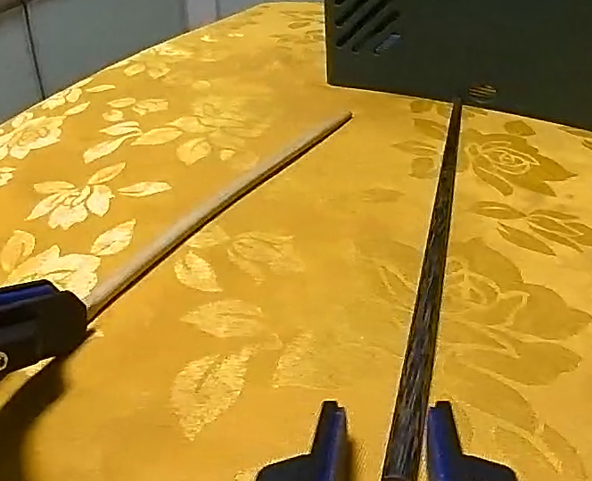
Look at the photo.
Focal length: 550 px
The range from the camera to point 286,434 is 0.130 metres.
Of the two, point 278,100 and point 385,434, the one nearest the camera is point 385,434.
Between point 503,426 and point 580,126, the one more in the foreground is point 503,426.
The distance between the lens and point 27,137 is 0.330 metres.
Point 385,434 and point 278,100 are 0.240 metres apart.
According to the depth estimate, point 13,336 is 0.134 metres from the camera.
